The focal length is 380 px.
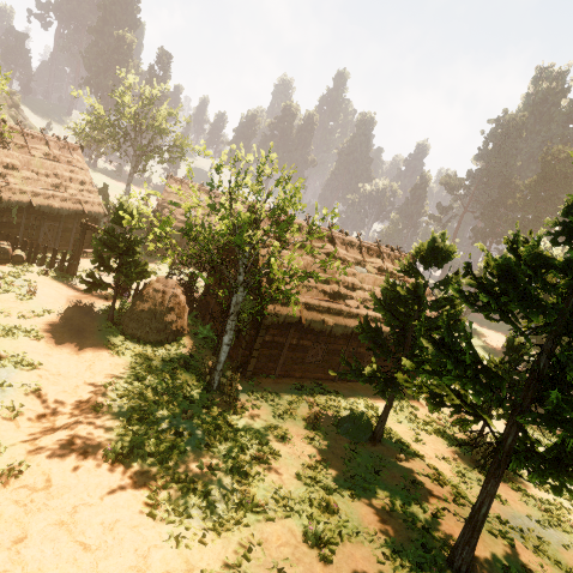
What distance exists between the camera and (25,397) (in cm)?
1284

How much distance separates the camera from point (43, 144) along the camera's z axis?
27896mm

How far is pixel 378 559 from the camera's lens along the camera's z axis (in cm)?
1030

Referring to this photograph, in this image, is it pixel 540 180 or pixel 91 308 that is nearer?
pixel 91 308

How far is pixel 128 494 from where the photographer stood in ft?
33.7

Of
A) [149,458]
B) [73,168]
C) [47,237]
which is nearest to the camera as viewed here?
[149,458]

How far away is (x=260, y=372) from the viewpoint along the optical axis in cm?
1926

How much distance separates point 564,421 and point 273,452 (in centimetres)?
893

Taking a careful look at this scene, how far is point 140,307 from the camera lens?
19.3m

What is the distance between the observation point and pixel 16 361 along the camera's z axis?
14286mm

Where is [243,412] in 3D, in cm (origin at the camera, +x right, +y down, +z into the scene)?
(-177, 521, 1577)

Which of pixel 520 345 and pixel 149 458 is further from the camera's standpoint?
pixel 520 345

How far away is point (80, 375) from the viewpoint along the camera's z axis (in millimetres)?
15182

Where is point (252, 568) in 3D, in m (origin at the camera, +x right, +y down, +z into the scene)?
(-0.83, 6.75, 9.20)

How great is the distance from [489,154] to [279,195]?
75.4 meters

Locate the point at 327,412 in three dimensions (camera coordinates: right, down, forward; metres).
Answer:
(1.87, 5.80, 17.65)

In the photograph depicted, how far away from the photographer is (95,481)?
10.3 m

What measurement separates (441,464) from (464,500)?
3696mm

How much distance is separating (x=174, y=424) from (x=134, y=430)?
1427 mm

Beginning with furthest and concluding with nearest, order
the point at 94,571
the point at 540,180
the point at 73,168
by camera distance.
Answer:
the point at 540,180, the point at 73,168, the point at 94,571

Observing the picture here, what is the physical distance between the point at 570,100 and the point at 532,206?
32571 mm

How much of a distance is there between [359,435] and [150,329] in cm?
1111

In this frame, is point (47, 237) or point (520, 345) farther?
point (47, 237)
